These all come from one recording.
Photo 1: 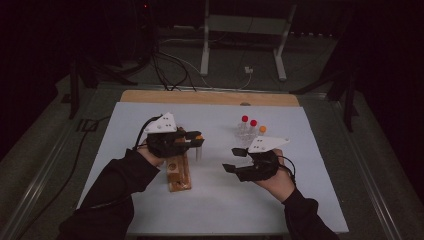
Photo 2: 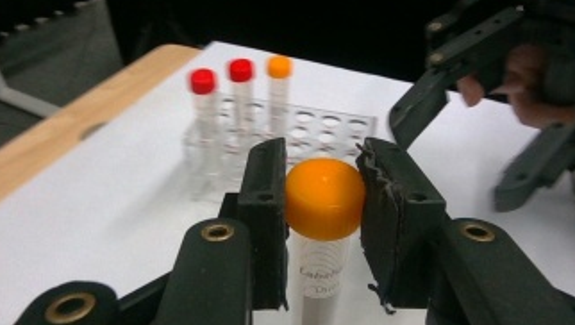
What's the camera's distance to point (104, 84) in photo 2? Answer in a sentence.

Its depth is about 554 mm.

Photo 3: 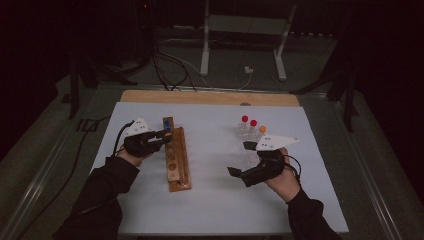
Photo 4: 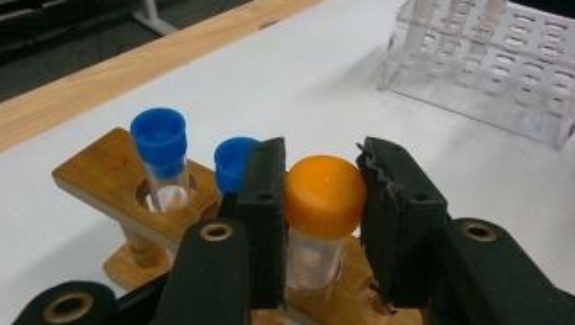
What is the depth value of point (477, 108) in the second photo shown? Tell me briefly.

496 mm from the camera.

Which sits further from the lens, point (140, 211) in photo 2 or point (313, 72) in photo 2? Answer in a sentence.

It would be point (313, 72) in photo 2.

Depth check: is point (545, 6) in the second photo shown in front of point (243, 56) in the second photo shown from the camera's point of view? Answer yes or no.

Yes.

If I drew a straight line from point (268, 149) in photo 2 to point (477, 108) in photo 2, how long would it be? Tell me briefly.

Roughly 476 mm.

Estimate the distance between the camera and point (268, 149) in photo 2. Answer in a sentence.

That's 97 mm.

